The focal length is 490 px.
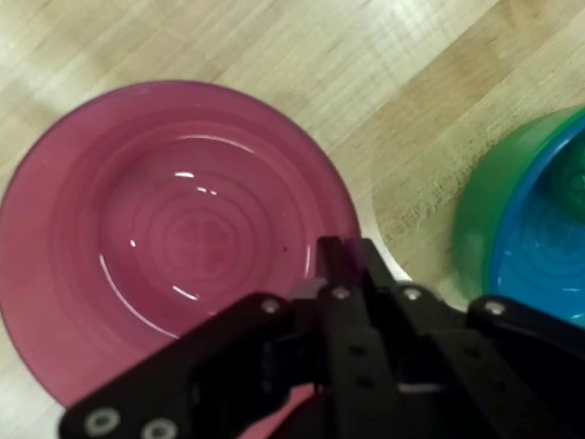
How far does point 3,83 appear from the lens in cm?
17.5

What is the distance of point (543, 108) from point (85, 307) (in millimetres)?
205

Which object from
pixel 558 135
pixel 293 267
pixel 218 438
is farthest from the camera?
pixel 293 267

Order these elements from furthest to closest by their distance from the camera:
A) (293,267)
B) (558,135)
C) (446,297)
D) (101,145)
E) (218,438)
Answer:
(446,297), (293,267), (101,145), (558,135), (218,438)

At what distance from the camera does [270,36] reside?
18.6 cm

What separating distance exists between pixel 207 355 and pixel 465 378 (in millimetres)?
49

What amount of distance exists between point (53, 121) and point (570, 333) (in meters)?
0.18

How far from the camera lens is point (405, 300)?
12.6 cm

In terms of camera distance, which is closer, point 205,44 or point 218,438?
point 218,438

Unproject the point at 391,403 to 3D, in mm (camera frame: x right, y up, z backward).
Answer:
(16, -30, -82)

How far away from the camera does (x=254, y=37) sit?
7.29 inches

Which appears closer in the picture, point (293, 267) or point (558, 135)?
point (558, 135)

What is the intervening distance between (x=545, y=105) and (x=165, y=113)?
15.5 centimetres

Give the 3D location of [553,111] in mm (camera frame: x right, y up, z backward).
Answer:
(108, 45, -211)

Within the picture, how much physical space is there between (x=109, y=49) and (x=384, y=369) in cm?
15.1

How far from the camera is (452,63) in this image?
7.85 inches

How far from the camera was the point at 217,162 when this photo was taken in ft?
0.62

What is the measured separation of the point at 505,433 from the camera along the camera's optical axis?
7.6cm

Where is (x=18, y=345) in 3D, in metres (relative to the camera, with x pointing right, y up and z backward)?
(-0.111, -0.051, -0.191)

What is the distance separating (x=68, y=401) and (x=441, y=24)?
215 millimetres

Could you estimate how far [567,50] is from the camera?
8.08 inches

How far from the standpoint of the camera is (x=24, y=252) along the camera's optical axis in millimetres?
184

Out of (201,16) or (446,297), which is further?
(446,297)
